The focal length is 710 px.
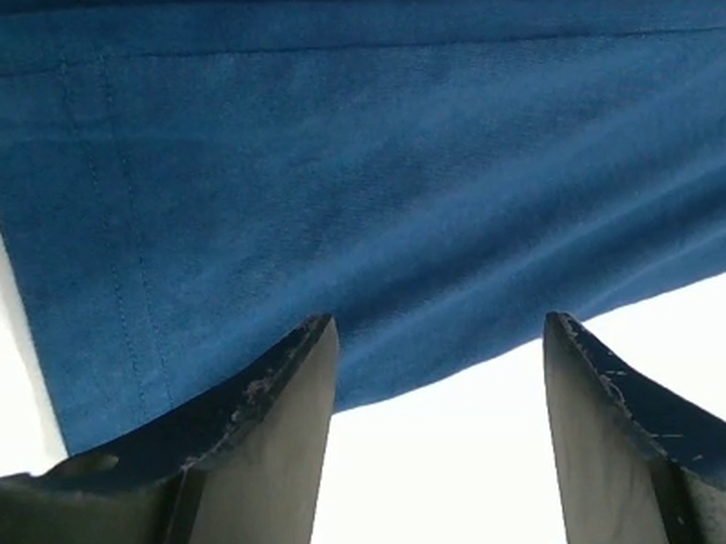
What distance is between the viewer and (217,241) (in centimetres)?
17.4

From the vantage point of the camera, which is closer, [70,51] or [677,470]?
[677,470]

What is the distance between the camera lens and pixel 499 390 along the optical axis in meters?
0.26

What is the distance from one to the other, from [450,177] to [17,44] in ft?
0.35

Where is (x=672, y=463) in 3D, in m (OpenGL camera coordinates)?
(0.033, -0.020, -0.072)

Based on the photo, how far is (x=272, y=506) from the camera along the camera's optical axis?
0.10 m

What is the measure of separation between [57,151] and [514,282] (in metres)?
0.14

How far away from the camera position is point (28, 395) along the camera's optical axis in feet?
0.59

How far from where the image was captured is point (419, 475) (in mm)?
261

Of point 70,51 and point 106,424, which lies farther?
point 106,424

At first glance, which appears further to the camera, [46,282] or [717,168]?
[717,168]

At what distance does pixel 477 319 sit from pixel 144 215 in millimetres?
107

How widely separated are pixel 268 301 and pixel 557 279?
0.10 meters

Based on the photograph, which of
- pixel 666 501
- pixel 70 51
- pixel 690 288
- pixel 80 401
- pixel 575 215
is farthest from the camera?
pixel 690 288

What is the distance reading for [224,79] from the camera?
0.472ft

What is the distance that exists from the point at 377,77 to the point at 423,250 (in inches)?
2.25

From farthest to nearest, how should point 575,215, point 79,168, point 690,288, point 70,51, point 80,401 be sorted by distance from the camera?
1. point 690,288
2. point 575,215
3. point 80,401
4. point 79,168
5. point 70,51

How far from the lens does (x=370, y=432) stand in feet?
0.78

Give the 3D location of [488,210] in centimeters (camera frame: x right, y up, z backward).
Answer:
(3.7, 1.8, -20.4)

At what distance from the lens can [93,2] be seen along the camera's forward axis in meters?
0.14

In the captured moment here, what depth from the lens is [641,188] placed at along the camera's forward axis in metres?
0.23

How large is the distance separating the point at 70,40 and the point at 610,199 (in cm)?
16.3

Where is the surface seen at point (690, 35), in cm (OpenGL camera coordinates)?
(9.8, 7.1, -20.1)
